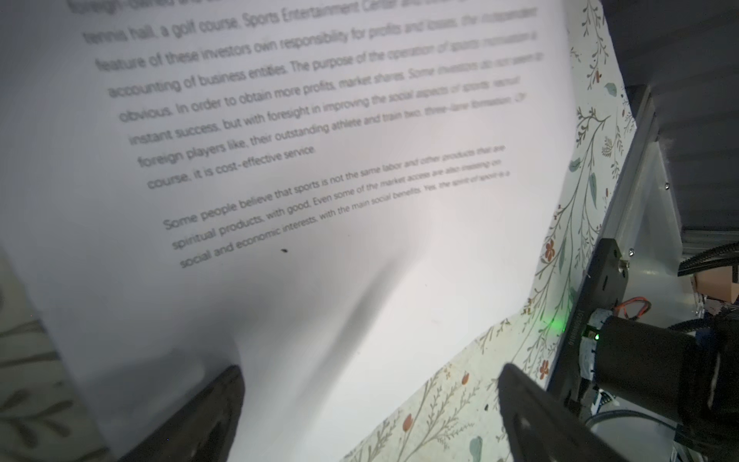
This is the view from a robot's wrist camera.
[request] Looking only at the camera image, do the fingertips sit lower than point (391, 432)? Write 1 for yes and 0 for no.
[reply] 0
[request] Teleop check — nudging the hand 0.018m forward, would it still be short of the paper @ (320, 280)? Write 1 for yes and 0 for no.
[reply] 1
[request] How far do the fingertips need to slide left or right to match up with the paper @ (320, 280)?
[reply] 0.020m to the left
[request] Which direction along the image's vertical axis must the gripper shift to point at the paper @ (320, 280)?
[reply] up
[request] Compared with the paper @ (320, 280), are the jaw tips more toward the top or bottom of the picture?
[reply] bottom
